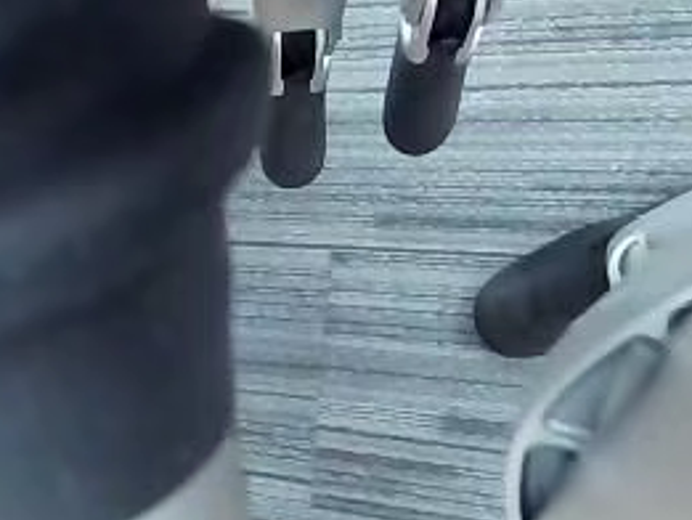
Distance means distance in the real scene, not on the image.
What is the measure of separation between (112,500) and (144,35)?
28 mm

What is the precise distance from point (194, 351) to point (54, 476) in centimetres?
1.2

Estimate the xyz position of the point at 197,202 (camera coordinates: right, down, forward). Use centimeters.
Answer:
(-0.9, -0.3, 4.8)

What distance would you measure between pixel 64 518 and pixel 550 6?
0.62 m

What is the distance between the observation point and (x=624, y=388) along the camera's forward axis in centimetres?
18.0

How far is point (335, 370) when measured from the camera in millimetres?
614

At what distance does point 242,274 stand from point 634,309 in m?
0.46

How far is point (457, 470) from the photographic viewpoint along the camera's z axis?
595 mm

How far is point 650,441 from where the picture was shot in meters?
0.16

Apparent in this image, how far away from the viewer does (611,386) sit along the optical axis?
0.605 feet

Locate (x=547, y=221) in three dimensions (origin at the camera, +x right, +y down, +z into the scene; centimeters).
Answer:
(13.3, -2.4, 60.6)

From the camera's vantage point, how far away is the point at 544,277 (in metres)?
0.57

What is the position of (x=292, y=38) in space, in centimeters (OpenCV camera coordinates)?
(-1.1, -4.3, 16.5)

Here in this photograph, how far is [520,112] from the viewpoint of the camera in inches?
24.30

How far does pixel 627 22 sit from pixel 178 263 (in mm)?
617

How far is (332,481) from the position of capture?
1.982 feet

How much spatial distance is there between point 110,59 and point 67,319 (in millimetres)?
14

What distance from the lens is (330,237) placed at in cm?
62.6
